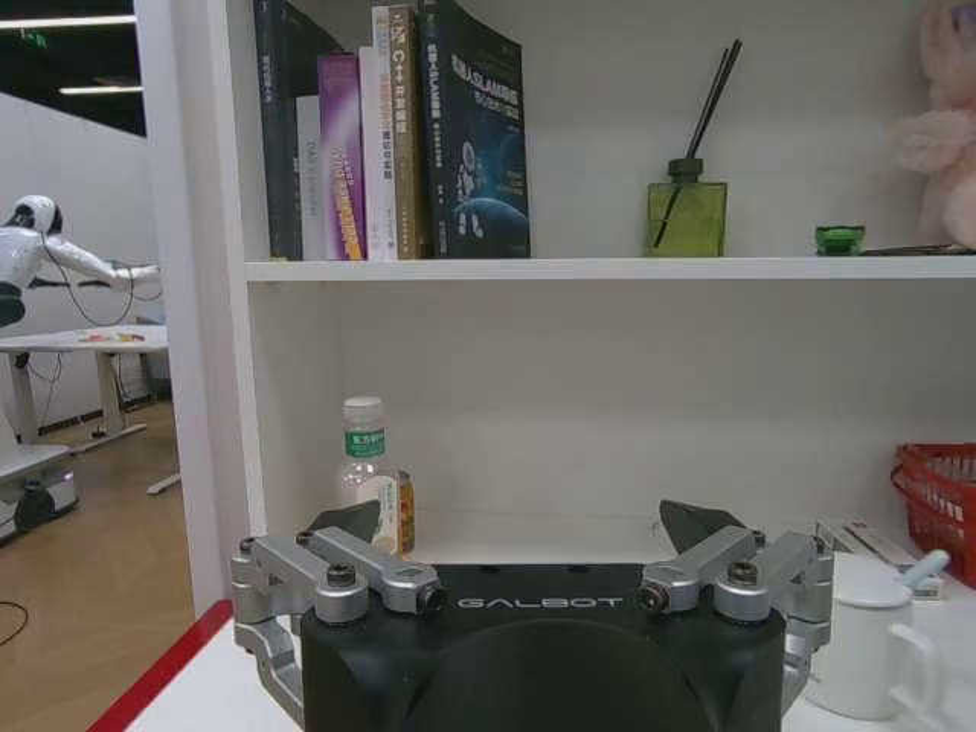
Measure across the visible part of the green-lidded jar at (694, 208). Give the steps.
Physical size ≈ 8.9 cm
Edges: (648, 208), (726, 208)
Size in pixels = 726 - 648 = 78 px
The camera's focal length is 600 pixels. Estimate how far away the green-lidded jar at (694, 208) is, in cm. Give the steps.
Depth = focal length × physical size / size in pixels = 600 × 8.9 / 78 = 68.5 cm
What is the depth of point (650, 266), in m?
0.38
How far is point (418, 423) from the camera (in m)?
0.83
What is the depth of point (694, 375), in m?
0.78
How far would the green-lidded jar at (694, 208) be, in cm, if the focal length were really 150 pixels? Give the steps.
Depth = focal length × physical size / size in pixels = 150 × 8.9 / 78 = 17.1 cm
